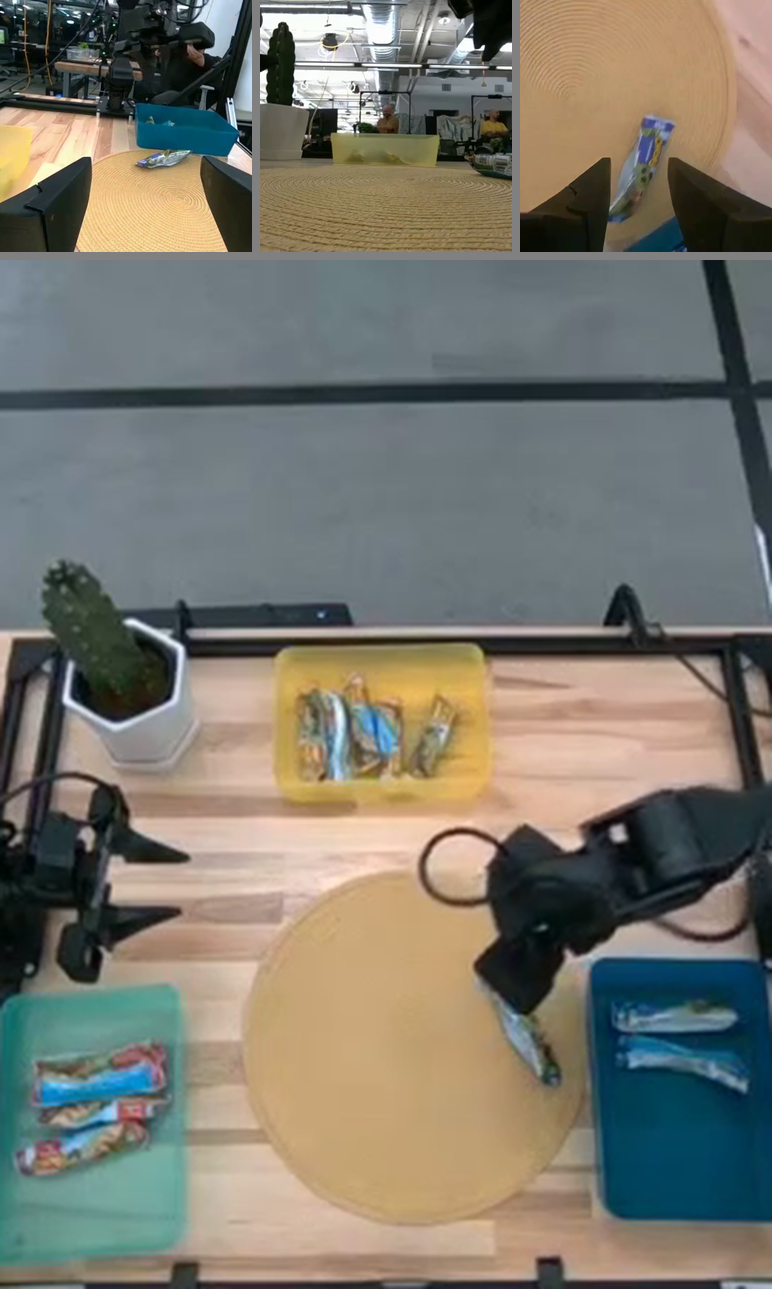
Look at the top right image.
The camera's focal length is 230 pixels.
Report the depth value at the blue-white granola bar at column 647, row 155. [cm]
About 24.1 centimetres
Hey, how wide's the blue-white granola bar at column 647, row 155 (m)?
About 0.035 metres
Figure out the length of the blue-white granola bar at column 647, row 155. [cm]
About 12.8 centimetres
